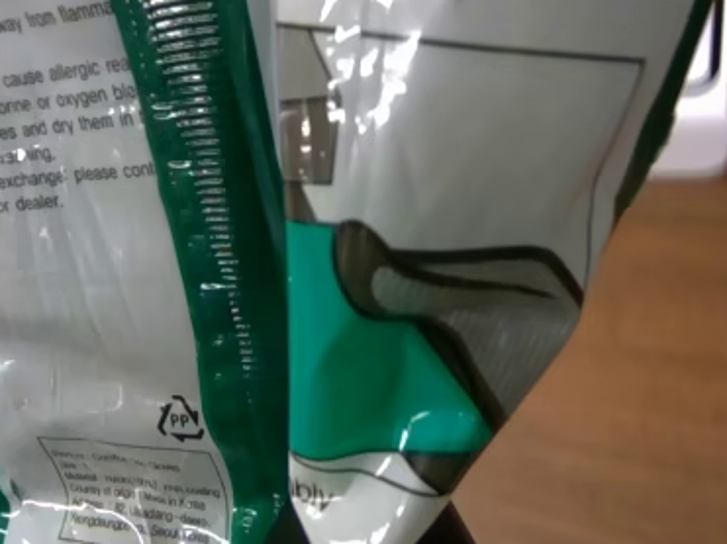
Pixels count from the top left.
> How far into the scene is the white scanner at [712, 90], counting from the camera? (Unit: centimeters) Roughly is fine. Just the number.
41
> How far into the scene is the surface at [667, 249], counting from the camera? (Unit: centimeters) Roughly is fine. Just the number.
44
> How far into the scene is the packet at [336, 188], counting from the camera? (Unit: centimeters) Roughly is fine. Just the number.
6
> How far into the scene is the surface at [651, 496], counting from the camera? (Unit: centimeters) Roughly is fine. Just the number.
37
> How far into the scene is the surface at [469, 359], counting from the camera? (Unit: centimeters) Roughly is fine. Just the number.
7
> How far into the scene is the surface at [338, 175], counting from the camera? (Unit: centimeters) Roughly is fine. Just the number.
6
